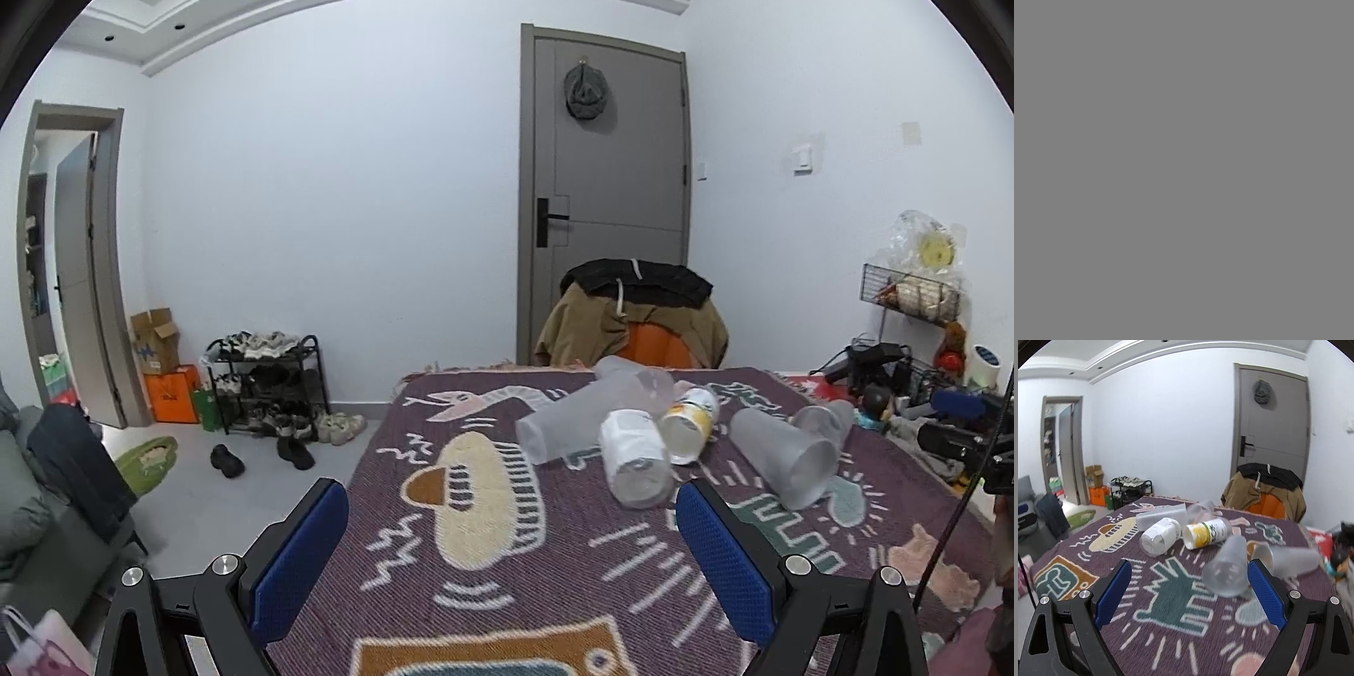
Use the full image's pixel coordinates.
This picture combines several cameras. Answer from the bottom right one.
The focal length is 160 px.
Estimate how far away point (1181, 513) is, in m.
0.456
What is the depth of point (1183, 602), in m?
0.264
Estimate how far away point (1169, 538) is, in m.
0.382
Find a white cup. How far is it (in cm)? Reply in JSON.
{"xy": [1161, 537], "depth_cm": 35.9}
